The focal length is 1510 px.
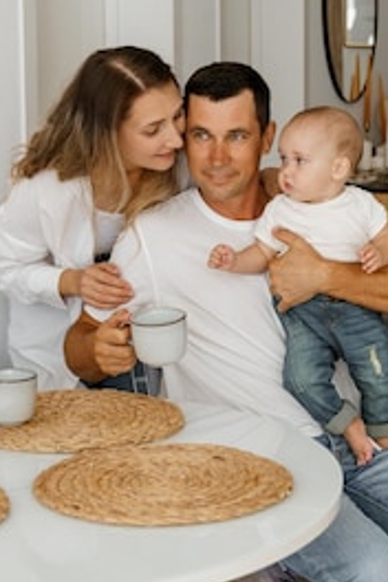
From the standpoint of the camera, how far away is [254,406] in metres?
2.70

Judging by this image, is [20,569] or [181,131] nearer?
[20,569]

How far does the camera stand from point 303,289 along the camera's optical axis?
264 centimetres

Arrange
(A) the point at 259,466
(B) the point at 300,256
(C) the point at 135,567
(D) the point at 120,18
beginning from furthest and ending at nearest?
(D) the point at 120,18 > (B) the point at 300,256 > (A) the point at 259,466 > (C) the point at 135,567

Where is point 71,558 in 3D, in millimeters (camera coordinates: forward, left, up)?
(1817, 145, -317)

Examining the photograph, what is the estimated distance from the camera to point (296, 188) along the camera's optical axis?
8.90 feet

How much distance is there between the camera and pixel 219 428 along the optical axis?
7.71 feet

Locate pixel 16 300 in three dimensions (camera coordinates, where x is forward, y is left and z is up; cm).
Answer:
(309, 36, -2)

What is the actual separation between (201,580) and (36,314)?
4.65 feet

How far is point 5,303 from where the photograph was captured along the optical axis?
10.6 ft

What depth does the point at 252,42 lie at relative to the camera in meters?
5.23

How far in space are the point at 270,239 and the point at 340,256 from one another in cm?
13

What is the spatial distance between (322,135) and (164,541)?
104cm

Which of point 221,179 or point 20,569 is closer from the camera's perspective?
point 20,569

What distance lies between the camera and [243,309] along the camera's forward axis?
2763mm

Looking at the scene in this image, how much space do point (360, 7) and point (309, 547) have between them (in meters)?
3.81

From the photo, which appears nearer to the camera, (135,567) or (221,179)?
(135,567)

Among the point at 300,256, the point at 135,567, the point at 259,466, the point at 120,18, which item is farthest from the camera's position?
the point at 120,18

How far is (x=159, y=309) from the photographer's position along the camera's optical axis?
7.89 ft

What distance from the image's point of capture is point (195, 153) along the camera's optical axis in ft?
9.19

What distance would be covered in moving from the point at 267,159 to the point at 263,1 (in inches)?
25.2

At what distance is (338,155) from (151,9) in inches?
58.4

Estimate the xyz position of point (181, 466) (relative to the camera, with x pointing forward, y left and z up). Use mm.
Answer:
(2102, 16, -241)
